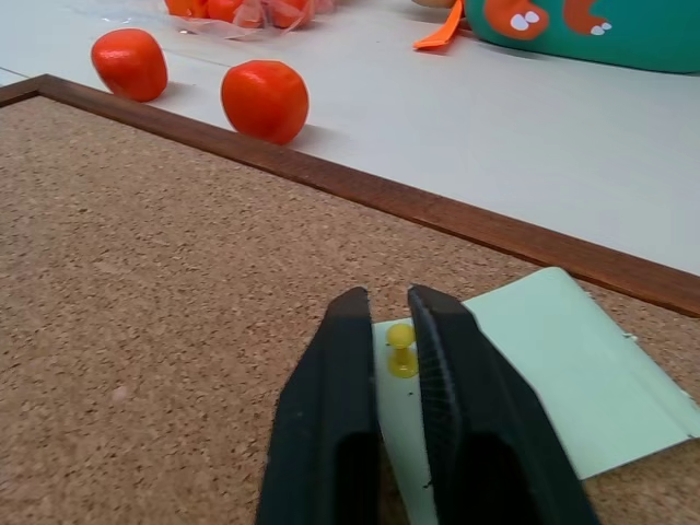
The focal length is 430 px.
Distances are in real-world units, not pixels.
Q1. Distance, point (512, 137) to point (49, 225)?
A1. 215 mm

Q2. What's the distance to point (82, 366) from the camera position?
A2. 103 mm

Q3. Is the distance from the camera to point (49, 225) smaller than the distance from the camera to point (283, 356)? Reply YES or NO.
A3. NO

Q4. Depth to point (622, 454), please.
A4. 90 mm

Q5. how far away is point (26, 478) from point (392, 362)
A5. 79 mm

Q6. Distance of point (26, 478) from the lens?
A6. 84 mm

Q7. Check if point (392, 362) is closer to camera than point (512, 137). Reply YES or NO.
A7. YES

